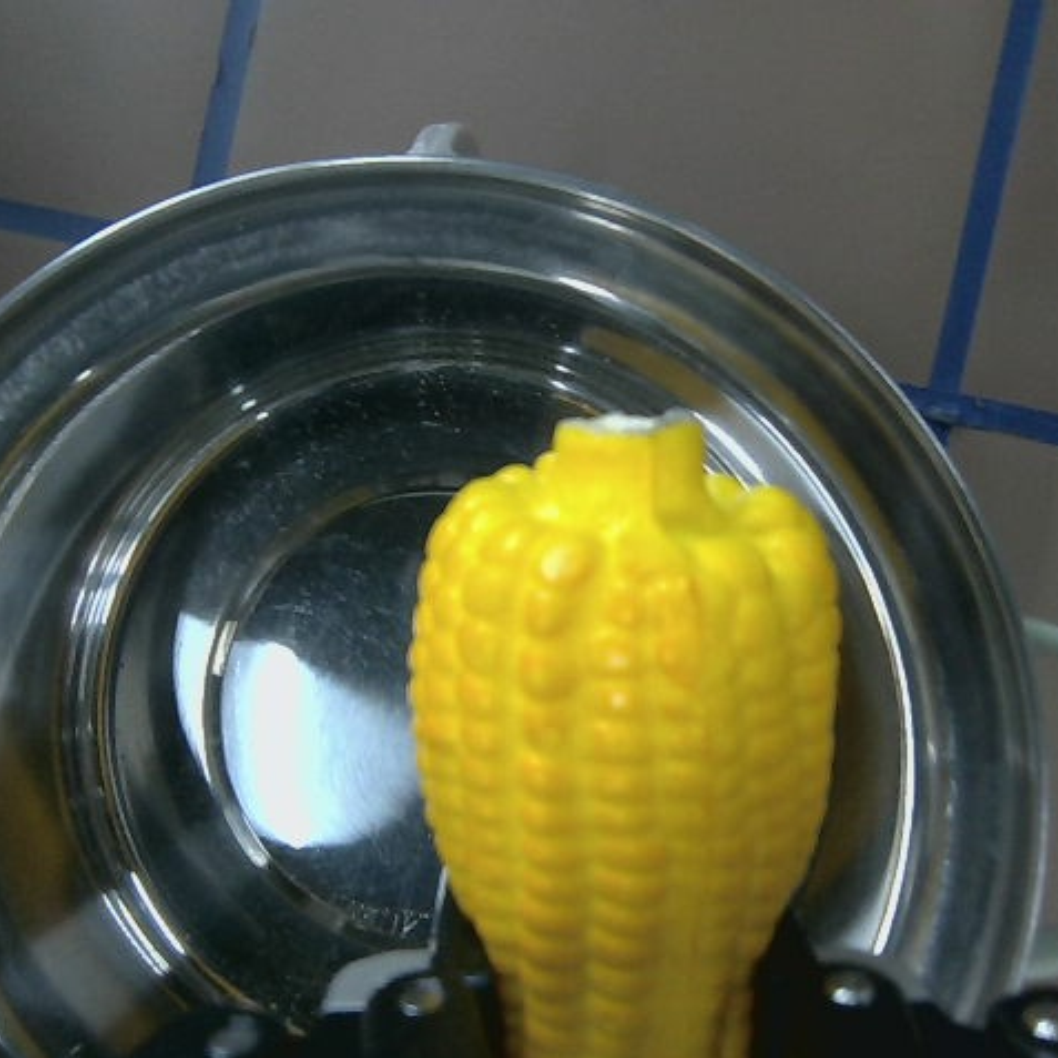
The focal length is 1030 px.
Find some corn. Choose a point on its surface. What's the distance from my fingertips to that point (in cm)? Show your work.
Where the fingertips would meet: at (604, 906), depth ≈ 16.0 cm
Corn: at (624, 653), depth ≈ 12.0 cm
Ahead = object depth − fingertip depth = 12.0 − 16.0 = -4.0 cm
Right of the fingertips ≈ -0.1 cm
Down from the fingertips ≈ -4.4 cm
Total distance = √(ahead² + right² + down²) = √((-4.0)² + (-0.1)² + (-4.4)²) = 5.9 cm
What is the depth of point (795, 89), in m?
0.328
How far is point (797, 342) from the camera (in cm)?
20.4
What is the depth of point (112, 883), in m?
0.258
